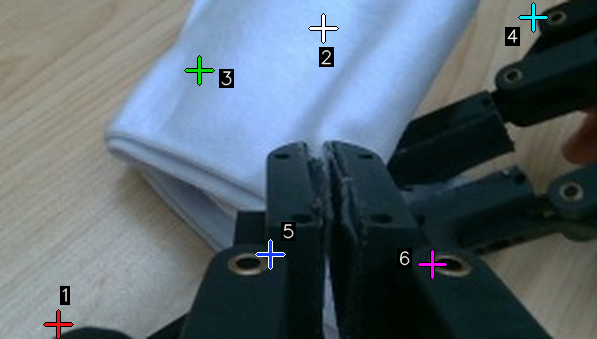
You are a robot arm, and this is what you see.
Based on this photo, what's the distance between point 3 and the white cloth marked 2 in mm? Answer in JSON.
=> {"result_mm": 42}
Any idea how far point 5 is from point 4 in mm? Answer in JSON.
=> {"result_mm": 229}
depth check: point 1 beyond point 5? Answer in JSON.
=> {"result": true}
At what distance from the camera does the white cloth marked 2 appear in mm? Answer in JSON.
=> {"result_mm": 128}
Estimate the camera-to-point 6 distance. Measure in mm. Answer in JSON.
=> {"result_mm": 70}
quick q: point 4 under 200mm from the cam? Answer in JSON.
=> {"result": false}
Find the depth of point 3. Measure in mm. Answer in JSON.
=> {"result_mm": 149}
